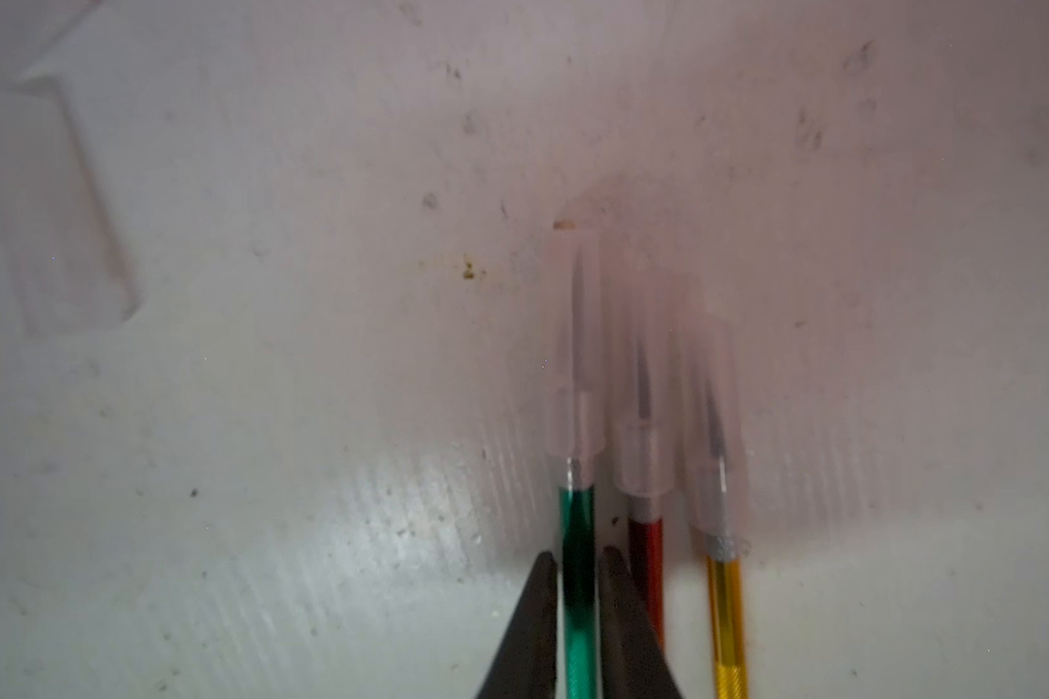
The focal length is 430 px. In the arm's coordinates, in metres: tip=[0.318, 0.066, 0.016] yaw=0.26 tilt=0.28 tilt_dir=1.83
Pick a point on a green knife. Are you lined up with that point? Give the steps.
Green knife: pixel (580, 611)
Where the gripper would land: (585, 574)
Error right in the picture ≈ -0.001 m
Error up in the picture ≈ -0.004 m
Picture right, in the arm's axes = (cos(yaw), sin(yaw)) = (cos(0.26), sin(0.26)) = (0.966, 0.257)
Picture up, in the arm's axes = (-sin(yaw), cos(yaw)) = (-0.257, 0.966)
Move = error right * picture right + error up * picture up = -0.001 * (0.966, 0.257) + (-0.004) * (-0.257, 0.966) = (0.000, -0.004) m
Goal = tip + move = (0.318, 0.066) + (0.000, -0.004) = (0.318, 0.062) m
Distance to move = sqrt(0.000^2 + (-0.004)^2) = 0.004 m
Lined up (within 0.02 m)? 0.004 < 0.02, so yes
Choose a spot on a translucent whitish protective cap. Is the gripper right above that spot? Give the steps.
Translucent whitish protective cap: pixel (573, 370)
Where the gripper would land: (585, 574)
Error right in the picture ≈ -0.003 m
Error up in the picture ≈ 0.041 m
Picture right, in the arm's axes = (cos(yaw), sin(yaw)) = (cos(0.26), sin(0.26)) = (0.966, 0.257)
Picture up, in the arm's axes = (-sin(yaw), cos(yaw)) = (-0.257, 0.966)
Move = error right * picture right + error up * picture up = -0.003 * (0.966, 0.257) + 0.041 * (-0.257, 0.966) = (-0.013, 0.039) m
Goal = tip + move = (0.318, 0.066) + (-0.013, 0.039) = (0.305, 0.105) m
Distance to move = sqrt((-0.013)^2 + 0.039^2) = 0.041 m
Lined up (within 0.02 m)? 0.041 >= 0.02, so no
